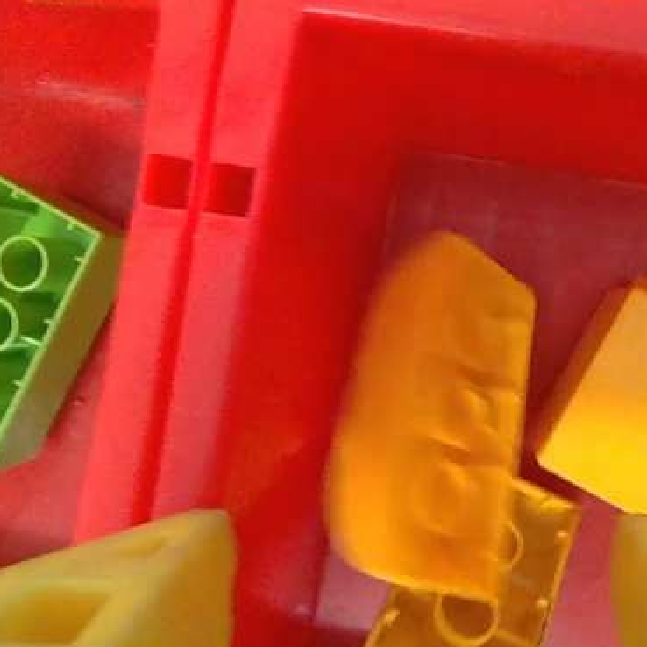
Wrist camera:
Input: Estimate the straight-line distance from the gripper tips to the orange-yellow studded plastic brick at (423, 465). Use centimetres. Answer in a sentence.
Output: The distance from the fingertips to the orange-yellow studded plastic brick at (423, 465) is 2.8 centimetres.
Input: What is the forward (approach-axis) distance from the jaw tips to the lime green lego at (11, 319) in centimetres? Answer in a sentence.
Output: Along the tool axis, the lime green lego at (11, 319) sits beyond the tool tip by 7.6 centimetres.
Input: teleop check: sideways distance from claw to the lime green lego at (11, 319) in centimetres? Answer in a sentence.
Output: Measured left/right from the fingertips, the lime green lego at (11, 319) sits 10.0 centimetres to the left.
